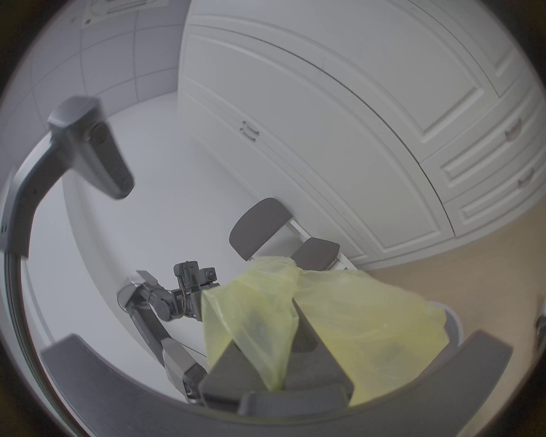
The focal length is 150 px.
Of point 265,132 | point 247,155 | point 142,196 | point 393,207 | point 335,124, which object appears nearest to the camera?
point 335,124

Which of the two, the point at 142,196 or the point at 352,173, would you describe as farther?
the point at 142,196

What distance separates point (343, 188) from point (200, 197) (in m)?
0.94

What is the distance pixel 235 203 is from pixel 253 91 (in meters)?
0.74

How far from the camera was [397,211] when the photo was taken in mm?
480

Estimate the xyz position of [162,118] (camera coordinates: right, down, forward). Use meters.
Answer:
(-1.070, -0.975, 1.033)

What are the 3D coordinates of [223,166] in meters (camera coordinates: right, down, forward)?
(-0.396, -0.421, 1.100)

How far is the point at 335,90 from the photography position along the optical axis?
1.160 feet

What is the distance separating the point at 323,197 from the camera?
2.197ft

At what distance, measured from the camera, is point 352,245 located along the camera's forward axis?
2.445 feet

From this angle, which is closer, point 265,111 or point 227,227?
point 265,111

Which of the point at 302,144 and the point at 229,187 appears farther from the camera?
the point at 229,187

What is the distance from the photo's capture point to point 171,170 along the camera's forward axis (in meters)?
0.98

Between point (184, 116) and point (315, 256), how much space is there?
1289 mm

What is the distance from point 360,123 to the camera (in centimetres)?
38.1

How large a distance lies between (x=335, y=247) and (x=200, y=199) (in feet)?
3.10

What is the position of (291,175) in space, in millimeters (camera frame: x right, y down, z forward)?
(92, -215, 701)

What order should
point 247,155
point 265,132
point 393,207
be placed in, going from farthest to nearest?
point 247,155, point 265,132, point 393,207

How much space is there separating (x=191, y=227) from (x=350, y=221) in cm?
99.8

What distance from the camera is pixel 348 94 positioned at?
34.3 cm

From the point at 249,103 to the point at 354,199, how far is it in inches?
24.83

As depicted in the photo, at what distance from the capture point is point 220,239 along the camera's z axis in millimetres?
997

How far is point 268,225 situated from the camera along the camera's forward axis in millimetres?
842
